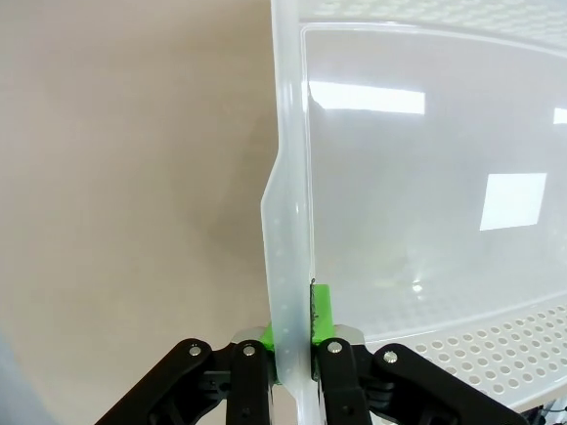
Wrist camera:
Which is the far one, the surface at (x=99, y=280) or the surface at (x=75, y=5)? The surface at (x=99, y=280).
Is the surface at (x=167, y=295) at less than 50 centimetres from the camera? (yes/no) Yes.
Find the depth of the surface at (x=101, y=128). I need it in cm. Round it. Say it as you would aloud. Twenty centimetres.
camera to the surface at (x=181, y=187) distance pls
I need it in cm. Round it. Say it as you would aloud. Twenty-one centimetres.
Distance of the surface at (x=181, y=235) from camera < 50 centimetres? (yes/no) Yes.
